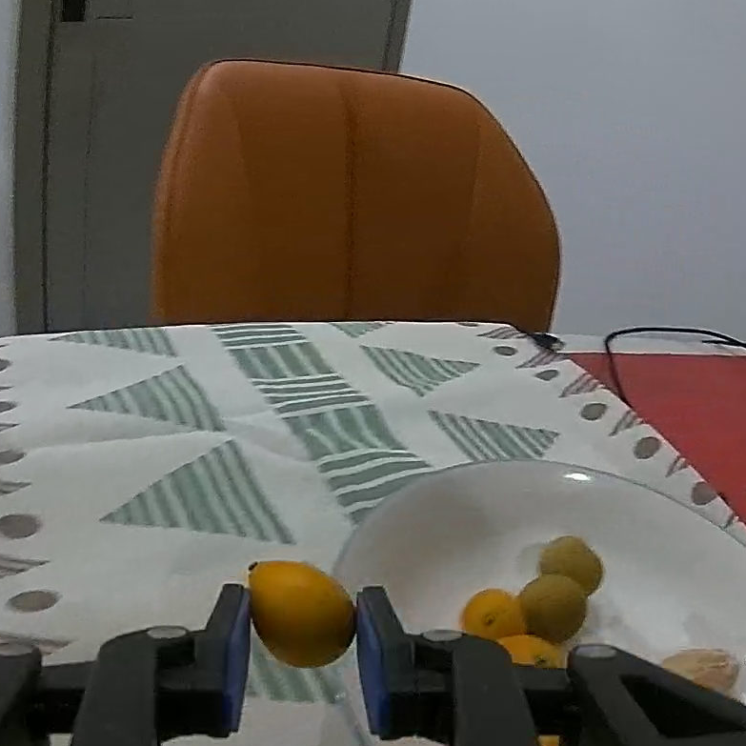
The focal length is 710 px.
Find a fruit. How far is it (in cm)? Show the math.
Location: (300, 609)
Edges: (298, 562), (307, 667)
Apparent span = sqrt((307 - 298)^2 + (667 - 562)^2) = 105 px
True span: about 2.2 cm
Depth = focal length * true span / apparent span = 710 * 2.2 / 105 = 14.9 cm
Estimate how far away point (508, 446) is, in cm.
38.2
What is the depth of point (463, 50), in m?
1.336
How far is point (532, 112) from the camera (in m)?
1.185
